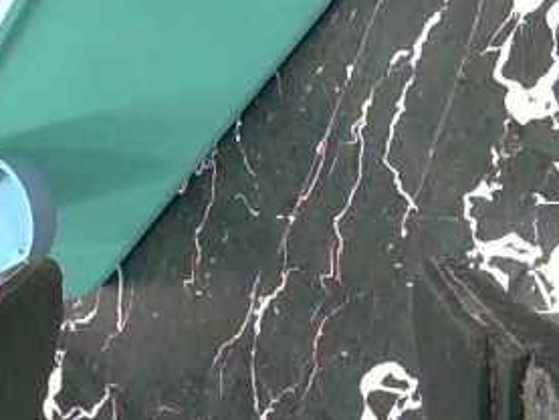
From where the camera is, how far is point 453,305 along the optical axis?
11.9 centimetres

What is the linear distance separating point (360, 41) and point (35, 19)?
0.116 metres

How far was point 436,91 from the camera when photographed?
255 mm

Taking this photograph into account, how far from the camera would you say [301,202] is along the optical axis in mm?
293

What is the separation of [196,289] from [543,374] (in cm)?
25.1

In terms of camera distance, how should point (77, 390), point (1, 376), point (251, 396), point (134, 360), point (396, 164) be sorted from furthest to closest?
point (77, 390) > point (134, 360) > point (251, 396) > point (396, 164) > point (1, 376)

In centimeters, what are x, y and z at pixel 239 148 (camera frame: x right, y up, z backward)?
(-1.6, 2.4, -31.0)

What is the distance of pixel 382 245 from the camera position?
0.273 metres

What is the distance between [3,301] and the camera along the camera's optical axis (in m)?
0.116

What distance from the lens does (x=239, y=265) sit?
0.315 metres

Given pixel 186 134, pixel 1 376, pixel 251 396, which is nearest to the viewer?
pixel 1 376

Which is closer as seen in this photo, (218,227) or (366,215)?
(366,215)

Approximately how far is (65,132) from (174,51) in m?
0.042

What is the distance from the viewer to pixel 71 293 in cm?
34.9

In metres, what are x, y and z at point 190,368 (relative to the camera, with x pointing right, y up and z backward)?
(-0.037, -0.066, -0.337)

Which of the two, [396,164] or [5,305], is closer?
[5,305]

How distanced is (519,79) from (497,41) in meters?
0.014

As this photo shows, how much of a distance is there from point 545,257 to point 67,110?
0.489ft

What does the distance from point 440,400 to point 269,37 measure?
0.170 meters

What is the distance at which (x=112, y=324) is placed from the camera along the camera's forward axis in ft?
1.208

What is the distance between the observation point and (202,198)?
32.5cm

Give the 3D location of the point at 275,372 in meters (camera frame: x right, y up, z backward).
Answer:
(-0.002, -0.062, -0.308)

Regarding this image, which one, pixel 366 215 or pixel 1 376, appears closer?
pixel 1 376
